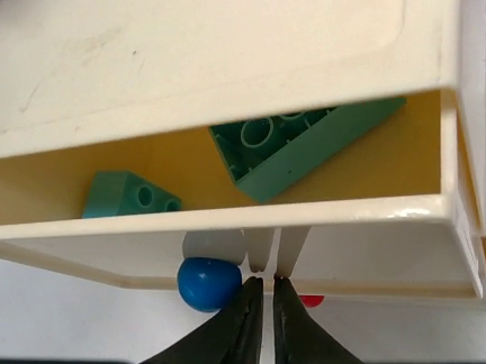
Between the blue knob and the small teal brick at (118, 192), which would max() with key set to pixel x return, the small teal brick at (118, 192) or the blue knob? the blue knob
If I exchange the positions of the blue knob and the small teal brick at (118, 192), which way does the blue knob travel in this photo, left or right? left
